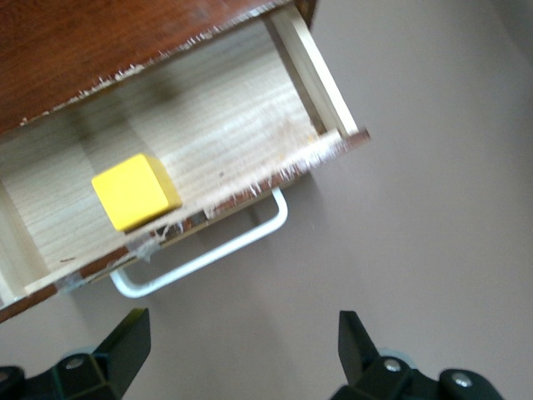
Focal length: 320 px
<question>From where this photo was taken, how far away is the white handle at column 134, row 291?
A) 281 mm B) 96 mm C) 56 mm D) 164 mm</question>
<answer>A) 281 mm</answer>
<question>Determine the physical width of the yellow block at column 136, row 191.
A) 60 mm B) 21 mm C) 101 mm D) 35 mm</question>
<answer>A) 60 mm</answer>
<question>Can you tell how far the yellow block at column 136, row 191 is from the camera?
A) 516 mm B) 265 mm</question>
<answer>B) 265 mm</answer>
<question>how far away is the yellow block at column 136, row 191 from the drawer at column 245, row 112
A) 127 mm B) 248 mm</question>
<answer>A) 127 mm</answer>
